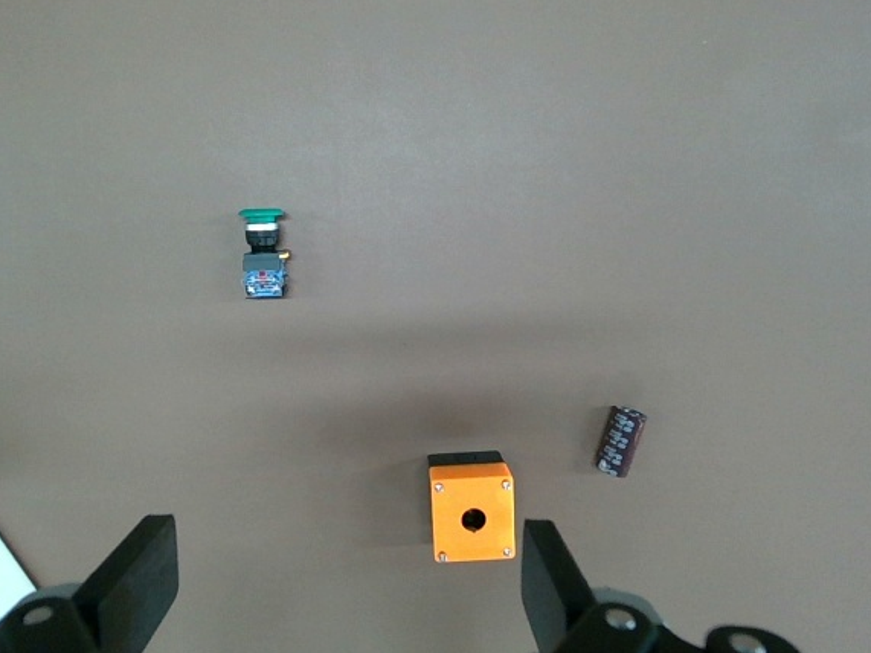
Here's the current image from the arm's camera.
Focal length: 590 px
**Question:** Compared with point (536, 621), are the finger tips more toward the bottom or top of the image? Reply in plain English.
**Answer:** The finger tips are closer to the top edge than point (536, 621).

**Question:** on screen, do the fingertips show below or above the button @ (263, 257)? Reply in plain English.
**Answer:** In the picture, the fingertips are below the button @ (263, 257).

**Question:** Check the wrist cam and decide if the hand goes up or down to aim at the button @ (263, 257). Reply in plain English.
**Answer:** In the camera picture, the vertical way to aim at the button @ (263, 257) is up.

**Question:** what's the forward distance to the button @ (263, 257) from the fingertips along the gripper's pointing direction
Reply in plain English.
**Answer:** Counting only the direction the gripper points, the button @ (263, 257) is ahead of the jaw tips by 36.5 cm.

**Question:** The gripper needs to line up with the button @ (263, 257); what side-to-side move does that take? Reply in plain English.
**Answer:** The horizontal offset in the image from the tool tip to the button @ (263, 257) is 10.0 cm to the left.

